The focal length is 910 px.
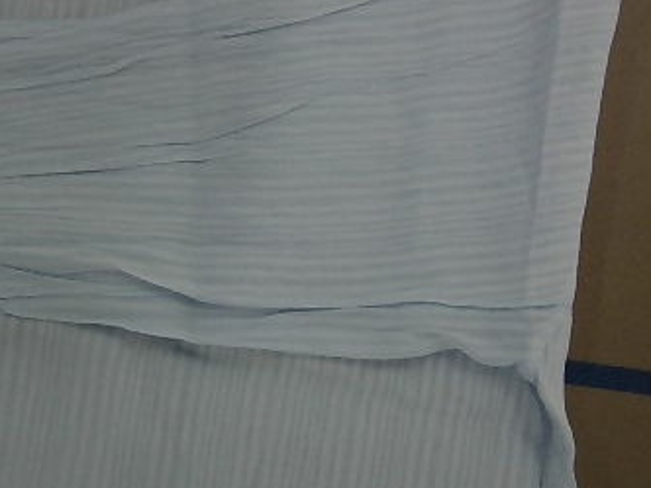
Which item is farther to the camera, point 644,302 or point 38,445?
point 644,302

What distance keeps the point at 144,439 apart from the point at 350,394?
0.271ft

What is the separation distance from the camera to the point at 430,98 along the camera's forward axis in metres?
0.376

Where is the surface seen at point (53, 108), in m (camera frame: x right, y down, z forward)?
(-0.110, -0.055, 0.361)

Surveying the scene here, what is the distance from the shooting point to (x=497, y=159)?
373 millimetres

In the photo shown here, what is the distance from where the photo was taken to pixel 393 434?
1.179 ft

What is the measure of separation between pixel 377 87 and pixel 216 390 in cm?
14.0

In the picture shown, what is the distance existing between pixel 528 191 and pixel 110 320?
174 millimetres

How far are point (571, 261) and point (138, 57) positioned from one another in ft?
0.629

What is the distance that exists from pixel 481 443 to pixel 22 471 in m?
0.179

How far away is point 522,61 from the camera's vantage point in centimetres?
37.9

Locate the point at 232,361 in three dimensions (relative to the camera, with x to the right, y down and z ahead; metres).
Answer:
(-0.037, 0.047, 0.357)

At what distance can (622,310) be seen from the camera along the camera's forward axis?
376 mm

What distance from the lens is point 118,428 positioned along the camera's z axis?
13.72 inches

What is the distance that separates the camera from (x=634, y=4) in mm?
391

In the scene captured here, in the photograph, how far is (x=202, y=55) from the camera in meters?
0.370

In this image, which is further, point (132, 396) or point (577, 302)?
point (577, 302)

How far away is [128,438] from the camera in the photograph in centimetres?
34.8

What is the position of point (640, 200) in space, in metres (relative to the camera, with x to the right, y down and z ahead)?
(0.127, -0.018, 0.381)

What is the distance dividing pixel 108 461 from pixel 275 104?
0.157 meters
